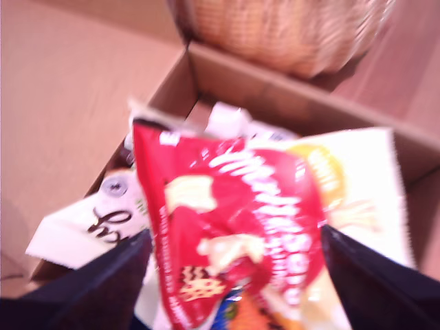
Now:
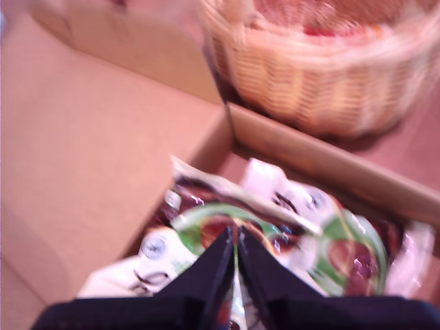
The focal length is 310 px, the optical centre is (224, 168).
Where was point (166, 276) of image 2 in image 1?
[128, 212]
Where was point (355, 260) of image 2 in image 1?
hidden
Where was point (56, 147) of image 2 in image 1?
[3, 96]
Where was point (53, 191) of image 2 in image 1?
[3, 141]
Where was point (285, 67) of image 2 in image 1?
out of view
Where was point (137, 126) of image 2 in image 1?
[91, 70]
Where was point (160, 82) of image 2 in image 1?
[113, 24]
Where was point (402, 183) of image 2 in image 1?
[358, 109]
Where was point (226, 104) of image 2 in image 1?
[187, 44]
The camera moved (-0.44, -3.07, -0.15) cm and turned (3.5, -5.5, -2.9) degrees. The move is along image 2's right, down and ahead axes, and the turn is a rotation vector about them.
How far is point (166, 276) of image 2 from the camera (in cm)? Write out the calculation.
Same point in image 1: (128, 212)
Lens distortion: small
With the camera's turn undone = (128, 212) rotated by (-3.5, 5.5, 2.9) degrees = (156, 226)
Shift in y = 226 - 276 = -50 px
Pixels from centre = 226 - 168 = 58 px
Depth = (focal length · move down - pixels from centre · move ahead) / shift = (310 · (-3.07) - 58 · (-0.15)) / (-50) = (-951.7 - (-8.7)) / (-50) = -943 / (-50) = 18.9 cm
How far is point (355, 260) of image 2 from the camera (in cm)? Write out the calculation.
Same point in image 1: hidden, so can't triangulate
Depth by eye ≈ 20.7 cm
